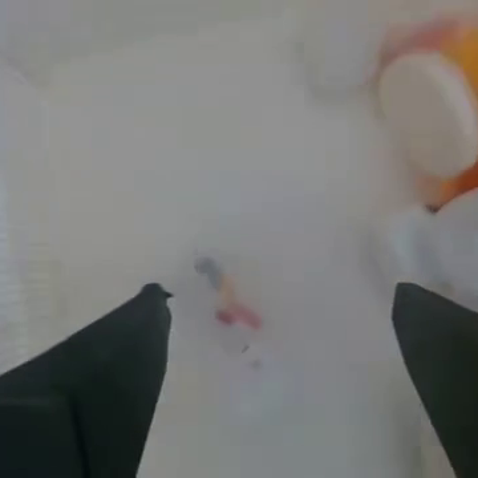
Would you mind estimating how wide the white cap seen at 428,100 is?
3.5 cm.

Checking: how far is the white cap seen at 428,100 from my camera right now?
15.4 cm.

